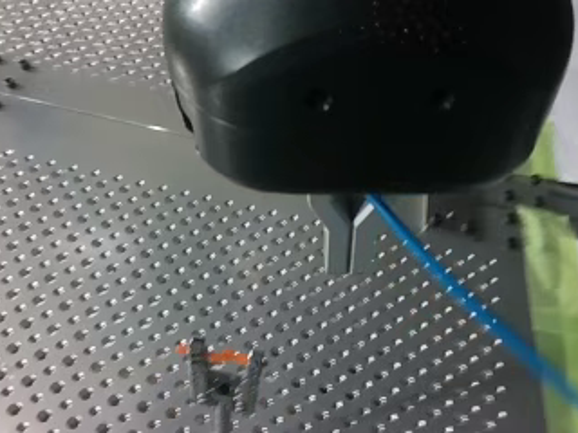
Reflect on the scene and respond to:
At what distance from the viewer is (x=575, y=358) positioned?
0.431 meters

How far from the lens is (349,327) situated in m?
0.428

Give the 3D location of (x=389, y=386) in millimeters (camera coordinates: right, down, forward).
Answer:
(74, 126, 400)

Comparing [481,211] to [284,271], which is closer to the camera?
[284,271]

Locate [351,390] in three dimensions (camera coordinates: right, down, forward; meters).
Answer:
(0.045, 0.127, 0.395)

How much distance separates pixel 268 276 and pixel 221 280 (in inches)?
1.50

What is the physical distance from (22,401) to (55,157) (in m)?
0.222

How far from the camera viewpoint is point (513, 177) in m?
0.551

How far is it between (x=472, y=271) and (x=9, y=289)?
0.373m

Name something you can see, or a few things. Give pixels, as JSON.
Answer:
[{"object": "orange-tabbed fork clip", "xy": [224, 374]}]

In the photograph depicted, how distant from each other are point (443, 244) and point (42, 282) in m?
0.333

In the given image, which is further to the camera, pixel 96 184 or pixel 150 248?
pixel 96 184

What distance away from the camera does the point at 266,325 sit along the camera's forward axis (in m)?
0.421

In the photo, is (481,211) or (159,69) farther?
(159,69)

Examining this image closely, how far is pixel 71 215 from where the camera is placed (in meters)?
0.464

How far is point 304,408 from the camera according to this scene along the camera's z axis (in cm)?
38.4

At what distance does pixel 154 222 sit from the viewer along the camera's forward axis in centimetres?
46.9

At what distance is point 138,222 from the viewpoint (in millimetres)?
467
